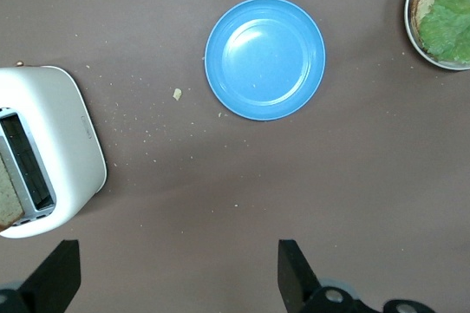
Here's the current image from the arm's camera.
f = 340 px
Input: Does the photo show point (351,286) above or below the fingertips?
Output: below
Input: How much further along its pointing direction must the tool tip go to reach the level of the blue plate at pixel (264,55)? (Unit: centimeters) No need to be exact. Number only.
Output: 41
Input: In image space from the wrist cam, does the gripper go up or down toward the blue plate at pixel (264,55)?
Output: up
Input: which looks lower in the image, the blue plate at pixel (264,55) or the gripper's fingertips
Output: the gripper's fingertips
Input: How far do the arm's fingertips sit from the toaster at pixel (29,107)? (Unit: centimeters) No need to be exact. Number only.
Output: 33
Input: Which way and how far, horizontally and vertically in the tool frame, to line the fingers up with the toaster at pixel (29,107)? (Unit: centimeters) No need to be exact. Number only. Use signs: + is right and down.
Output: (-20, -6)
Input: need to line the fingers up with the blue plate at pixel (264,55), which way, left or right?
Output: right
